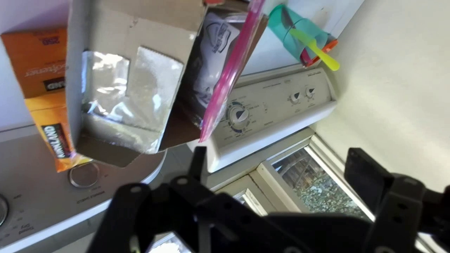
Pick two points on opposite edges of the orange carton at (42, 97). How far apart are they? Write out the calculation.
Real span ≈ 17.3 cm
Endpoints: (33, 30), (51, 152)
Apparent span = sqrt((51 - 33)^2 + (152 - 30)^2) = 123 px
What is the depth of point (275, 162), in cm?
115.2
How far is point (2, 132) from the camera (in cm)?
45.2
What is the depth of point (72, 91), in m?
0.279
